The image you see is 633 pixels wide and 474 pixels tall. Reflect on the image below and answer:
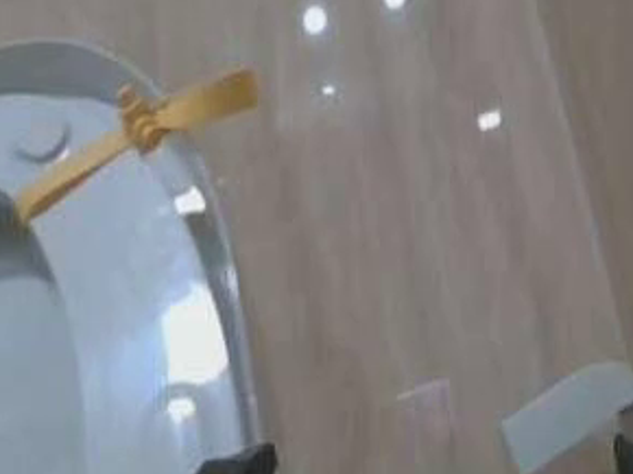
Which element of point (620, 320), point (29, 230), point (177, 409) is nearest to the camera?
point (177, 409)

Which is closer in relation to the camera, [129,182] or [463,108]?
[129,182]

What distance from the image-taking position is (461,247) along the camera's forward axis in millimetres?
679

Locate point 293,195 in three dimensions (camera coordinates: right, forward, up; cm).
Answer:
(-2.0, 71.0, 3.1)

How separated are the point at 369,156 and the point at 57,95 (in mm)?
323

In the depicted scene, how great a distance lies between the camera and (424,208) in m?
0.693

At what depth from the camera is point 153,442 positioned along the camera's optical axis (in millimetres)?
325

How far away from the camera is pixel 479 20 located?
737 millimetres

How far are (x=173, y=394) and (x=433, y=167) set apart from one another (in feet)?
1.393

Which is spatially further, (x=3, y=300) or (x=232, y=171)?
(x=232, y=171)

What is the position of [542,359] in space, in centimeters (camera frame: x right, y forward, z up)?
(21.2, 64.4, -8.5)

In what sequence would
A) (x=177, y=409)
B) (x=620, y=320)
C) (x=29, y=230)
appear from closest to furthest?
1. (x=177, y=409)
2. (x=29, y=230)
3. (x=620, y=320)

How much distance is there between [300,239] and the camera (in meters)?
0.698

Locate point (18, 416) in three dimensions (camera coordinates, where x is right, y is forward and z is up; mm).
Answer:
(-156, 405, -72)

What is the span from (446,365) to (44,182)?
37.8 cm

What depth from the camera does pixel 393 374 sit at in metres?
0.657

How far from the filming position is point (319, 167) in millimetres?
715

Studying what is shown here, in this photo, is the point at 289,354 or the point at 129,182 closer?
the point at 129,182

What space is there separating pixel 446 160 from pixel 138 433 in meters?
0.444

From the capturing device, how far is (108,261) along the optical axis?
0.375 meters

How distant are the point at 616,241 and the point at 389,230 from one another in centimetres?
21.3

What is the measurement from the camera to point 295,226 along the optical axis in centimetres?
70.2

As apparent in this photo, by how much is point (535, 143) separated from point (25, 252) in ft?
1.553
